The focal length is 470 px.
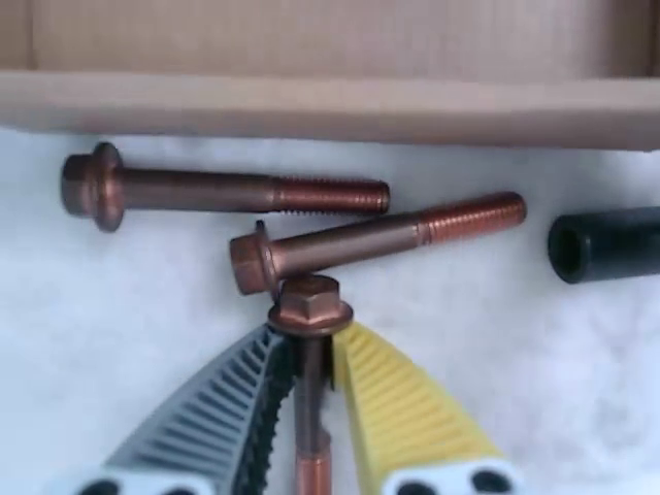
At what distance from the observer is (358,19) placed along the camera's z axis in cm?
11.4

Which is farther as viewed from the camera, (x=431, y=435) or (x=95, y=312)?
(x=95, y=312)

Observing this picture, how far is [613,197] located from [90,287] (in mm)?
143

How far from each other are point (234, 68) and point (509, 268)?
0.090 metres

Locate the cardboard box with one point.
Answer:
(330, 104)

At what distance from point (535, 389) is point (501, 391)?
10 mm

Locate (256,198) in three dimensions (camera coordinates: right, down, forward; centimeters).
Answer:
(-1.6, -1.1, 11.6)

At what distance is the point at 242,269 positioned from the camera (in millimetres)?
115

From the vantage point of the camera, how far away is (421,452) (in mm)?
84

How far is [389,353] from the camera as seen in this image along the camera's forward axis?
0.111m

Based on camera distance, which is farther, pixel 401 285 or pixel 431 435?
pixel 401 285

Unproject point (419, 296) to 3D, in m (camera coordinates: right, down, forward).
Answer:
(0.027, 0.015, 0.130)

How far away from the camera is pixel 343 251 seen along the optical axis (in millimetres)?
118

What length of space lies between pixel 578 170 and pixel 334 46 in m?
0.072

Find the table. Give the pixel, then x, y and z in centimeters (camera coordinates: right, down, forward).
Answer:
(104,361), at (-6.0, 3.3, 13.1)

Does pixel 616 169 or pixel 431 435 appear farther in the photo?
pixel 616 169

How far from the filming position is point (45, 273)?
0.126 metres

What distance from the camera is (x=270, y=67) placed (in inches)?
4.54

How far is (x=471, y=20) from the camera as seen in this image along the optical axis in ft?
0.376
